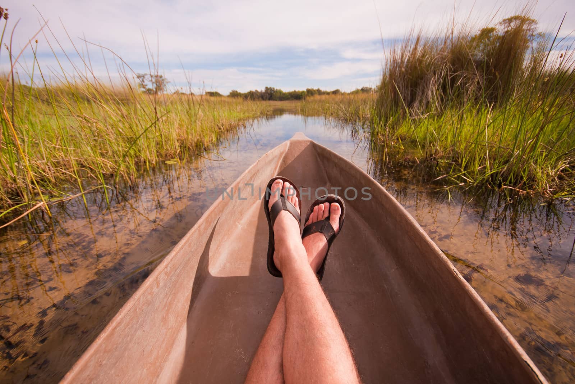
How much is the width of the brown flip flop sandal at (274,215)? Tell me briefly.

The physical width of the brown flip flop sandal at (274,215) comes out to 9.7 centimeters.

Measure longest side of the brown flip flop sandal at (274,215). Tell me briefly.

In real life, the brown flip flop sandal at (274,215) is about 27.0 centimeters long.

